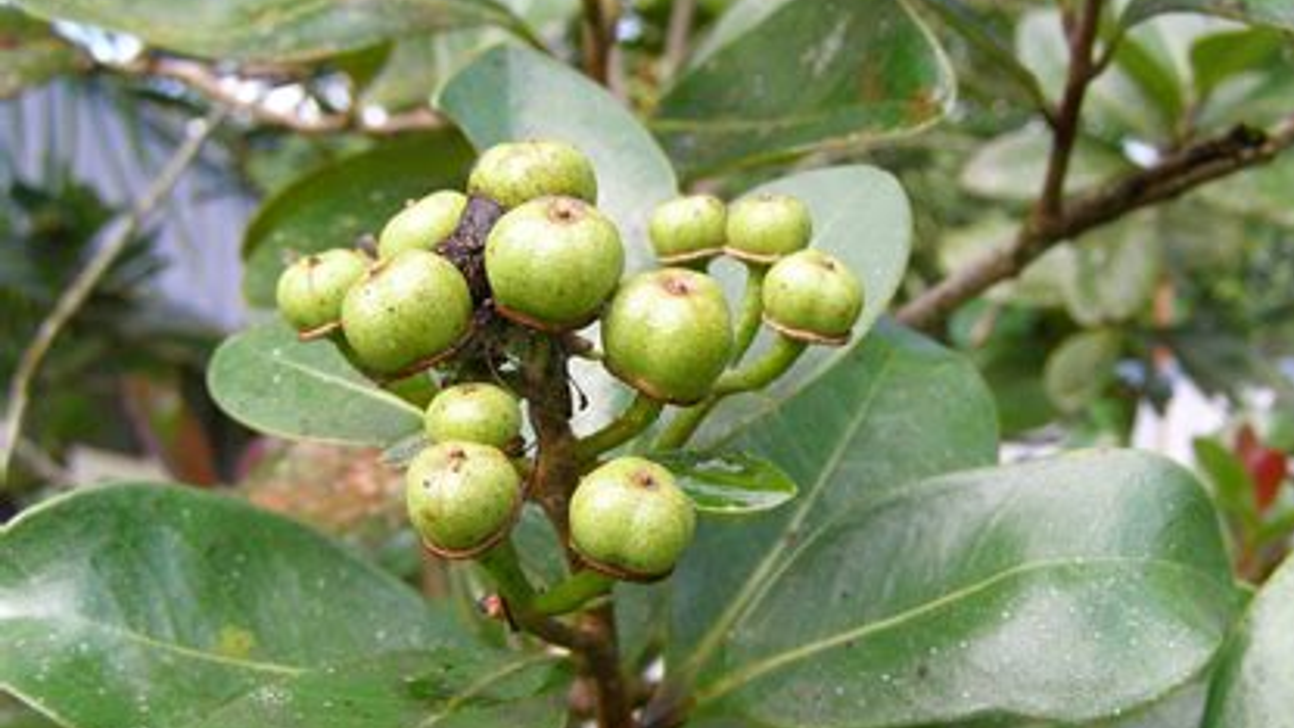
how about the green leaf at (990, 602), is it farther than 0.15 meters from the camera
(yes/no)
yes

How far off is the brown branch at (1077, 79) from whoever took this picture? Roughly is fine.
~46 centimeters

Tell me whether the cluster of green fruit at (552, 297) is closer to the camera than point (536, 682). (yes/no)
yes

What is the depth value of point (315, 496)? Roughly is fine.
~53 centimeters

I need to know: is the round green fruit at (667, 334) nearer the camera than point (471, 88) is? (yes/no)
yes

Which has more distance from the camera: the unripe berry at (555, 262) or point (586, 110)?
point (586, 110)

